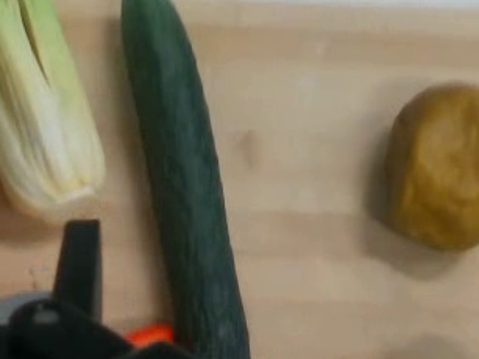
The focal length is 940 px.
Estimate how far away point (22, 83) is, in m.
0.501
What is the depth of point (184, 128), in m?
0.489
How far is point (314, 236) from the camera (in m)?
0.506
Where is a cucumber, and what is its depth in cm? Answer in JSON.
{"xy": [173, 122], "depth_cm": 49.1}
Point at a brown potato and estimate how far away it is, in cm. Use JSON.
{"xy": [448, 149], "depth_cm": 47.4}
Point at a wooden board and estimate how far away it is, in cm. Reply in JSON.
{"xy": [358, 309], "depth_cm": 48.8}
